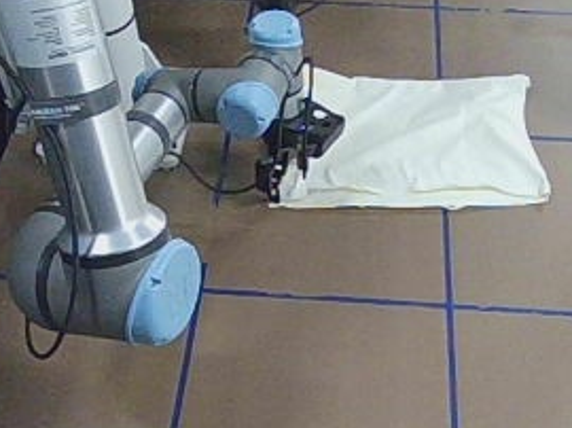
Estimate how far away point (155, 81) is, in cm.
112.2
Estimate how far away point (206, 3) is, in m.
1.701
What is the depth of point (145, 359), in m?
1.177
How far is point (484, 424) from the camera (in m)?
1.115
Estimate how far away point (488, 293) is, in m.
1.250
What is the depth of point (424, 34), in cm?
163.6
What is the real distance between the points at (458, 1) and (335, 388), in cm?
101.6
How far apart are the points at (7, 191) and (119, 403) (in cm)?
48.7
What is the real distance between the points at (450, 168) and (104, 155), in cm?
80.5
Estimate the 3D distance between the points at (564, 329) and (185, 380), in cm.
58.7
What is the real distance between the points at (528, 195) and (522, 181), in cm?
3.5
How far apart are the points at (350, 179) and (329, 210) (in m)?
0.083
